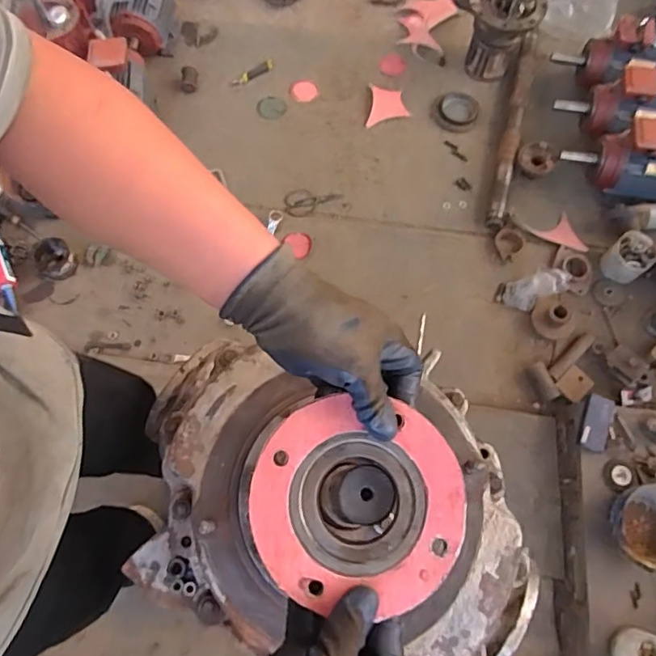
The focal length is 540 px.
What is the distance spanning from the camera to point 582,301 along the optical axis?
1521 millimetres

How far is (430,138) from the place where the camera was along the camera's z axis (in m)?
1.712

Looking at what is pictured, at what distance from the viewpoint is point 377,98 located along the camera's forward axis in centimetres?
174.7

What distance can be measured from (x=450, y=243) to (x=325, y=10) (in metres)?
0.989

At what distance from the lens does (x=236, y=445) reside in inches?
26.29

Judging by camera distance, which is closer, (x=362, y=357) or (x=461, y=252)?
(x=362, y=357)

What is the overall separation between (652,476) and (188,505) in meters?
1.120

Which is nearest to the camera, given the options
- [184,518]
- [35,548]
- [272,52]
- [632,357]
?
[35,548]

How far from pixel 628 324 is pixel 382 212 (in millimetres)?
794

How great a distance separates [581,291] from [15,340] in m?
1.426

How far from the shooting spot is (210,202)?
1.234 feet

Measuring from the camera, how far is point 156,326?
1.499 meters

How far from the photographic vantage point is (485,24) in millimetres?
1583

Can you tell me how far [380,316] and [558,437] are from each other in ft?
3.877

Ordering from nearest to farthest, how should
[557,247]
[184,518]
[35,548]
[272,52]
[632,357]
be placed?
[35,548] < [184,518] < [632,357] < [557,247] < [272,52]

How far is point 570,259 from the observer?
61.04 inches

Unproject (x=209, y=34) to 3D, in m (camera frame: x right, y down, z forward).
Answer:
(-0.413, -1.021, 1.822)

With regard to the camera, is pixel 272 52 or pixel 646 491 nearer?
pixel 646 491

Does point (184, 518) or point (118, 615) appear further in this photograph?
point (118, 615)

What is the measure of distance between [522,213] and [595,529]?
876 millimetres

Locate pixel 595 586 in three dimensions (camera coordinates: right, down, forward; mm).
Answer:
(618, 595, 1264)

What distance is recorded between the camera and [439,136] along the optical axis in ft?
5.646

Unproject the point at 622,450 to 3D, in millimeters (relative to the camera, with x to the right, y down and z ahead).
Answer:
(719, 298, 1321)
